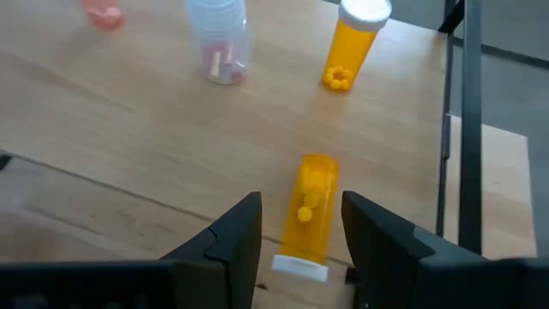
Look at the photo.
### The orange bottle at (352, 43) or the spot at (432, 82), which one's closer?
The orange bottle at (352, 43)

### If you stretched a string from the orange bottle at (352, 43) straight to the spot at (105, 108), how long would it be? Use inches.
6.2 inches

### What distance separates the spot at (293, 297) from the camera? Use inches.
10.9 inches

